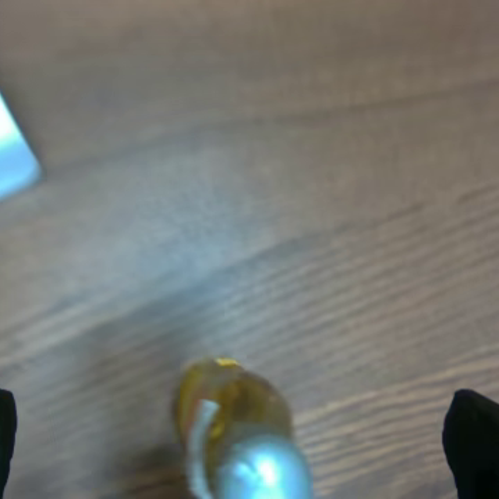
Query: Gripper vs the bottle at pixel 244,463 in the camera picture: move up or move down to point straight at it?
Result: Down
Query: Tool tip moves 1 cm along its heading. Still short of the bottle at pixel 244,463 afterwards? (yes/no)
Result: Yes
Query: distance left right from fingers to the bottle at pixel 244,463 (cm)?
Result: 0.7 cm to the right
